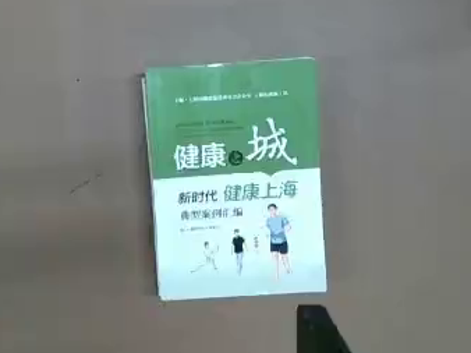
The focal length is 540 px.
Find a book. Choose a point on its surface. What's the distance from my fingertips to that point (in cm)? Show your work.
Where the fingertips would meet: pixel (142, 308), depth ~ 15.6 cm
Book: pixel (230, 127), depth ~ 55.1 cm
Forward = object depth - fingertip depth = 55.1 - 15.6 = 39.5 cm
Right of the fingertips ~ 6.8 cm
Down from the fingertips ~ -4.6 cm
Total distance = sqrt(forward**2 + right**2 + down**2) = sqrt(39.5**2 + 6.8**2 + (-4.6)**2) = 40.3 cm
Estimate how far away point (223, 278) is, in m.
0.557
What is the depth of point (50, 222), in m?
0.591
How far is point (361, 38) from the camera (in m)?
0.592
